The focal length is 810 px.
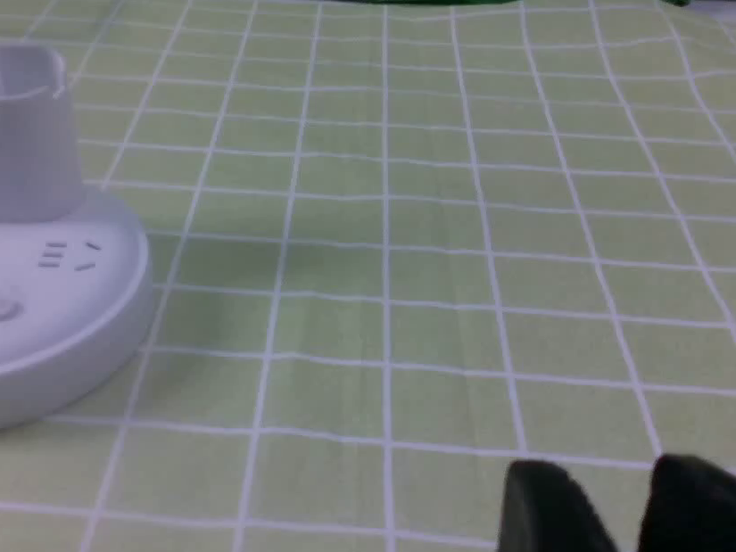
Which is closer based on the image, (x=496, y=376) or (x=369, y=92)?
(x=496, y=376)

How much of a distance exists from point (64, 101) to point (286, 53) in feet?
0.848

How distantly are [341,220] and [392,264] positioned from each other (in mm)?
41

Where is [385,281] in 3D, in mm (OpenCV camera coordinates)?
(8, 2, 372)

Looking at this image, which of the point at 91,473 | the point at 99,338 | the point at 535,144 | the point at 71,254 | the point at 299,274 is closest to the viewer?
the point at 91,473

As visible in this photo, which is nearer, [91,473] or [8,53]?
[91,473]

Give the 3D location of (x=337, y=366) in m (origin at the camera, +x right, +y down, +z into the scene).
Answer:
(-0.012, 0.037, 0.327)

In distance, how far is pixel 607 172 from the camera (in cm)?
46.2

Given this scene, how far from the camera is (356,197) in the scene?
0.424 metres

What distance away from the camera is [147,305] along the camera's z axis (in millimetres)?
329

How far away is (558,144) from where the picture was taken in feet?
1.580

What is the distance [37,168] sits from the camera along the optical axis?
31.8 cm

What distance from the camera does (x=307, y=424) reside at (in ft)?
0.991

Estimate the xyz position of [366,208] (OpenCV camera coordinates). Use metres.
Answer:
(-0.001, -0.035, 0.417)

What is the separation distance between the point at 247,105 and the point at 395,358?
0.227 m

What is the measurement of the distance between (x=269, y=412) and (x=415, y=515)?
6.8 cm

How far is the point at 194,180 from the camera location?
0.424 metres

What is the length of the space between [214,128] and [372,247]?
0.457 ft

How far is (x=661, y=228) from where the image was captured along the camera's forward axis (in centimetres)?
42.2

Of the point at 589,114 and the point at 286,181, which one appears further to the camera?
the point at 589,114

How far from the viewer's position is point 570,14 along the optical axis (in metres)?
0.620

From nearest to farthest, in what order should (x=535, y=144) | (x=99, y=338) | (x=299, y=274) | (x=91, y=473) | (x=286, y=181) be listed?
(x=91, y=473) → (x=99, y=338) → (x=299, y=274) → (x=286, y=181) → (x=535, y=144)

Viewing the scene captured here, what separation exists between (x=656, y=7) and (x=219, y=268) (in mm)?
432
